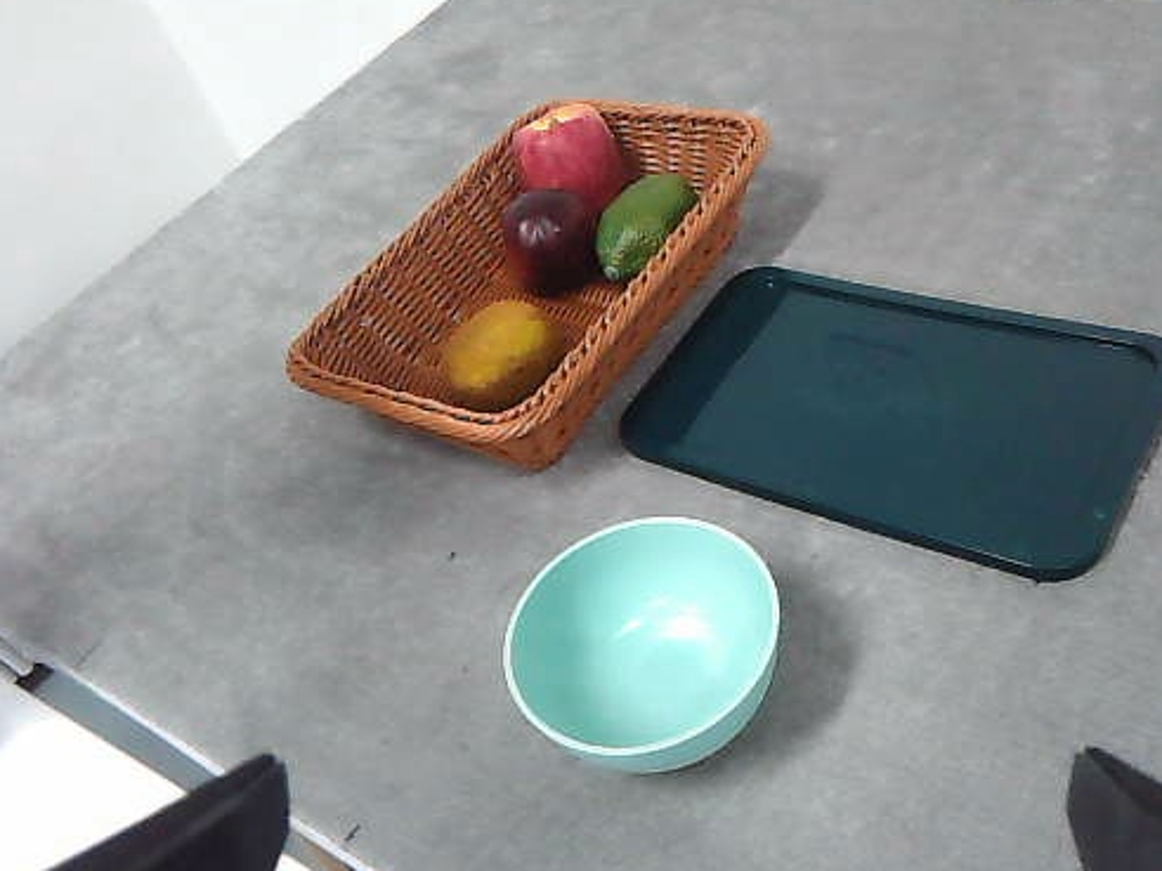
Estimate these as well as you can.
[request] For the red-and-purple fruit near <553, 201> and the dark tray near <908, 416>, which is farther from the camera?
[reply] The red-and-purple fruit
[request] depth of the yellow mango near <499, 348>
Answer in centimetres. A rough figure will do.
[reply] 60 cm
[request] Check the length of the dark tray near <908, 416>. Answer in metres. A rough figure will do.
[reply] 0.27 m
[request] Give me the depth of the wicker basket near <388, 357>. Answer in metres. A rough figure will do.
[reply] 0.67 m
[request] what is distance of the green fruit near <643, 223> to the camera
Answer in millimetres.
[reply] 640 mm
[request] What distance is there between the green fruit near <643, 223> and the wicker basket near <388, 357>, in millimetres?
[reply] 181 mm
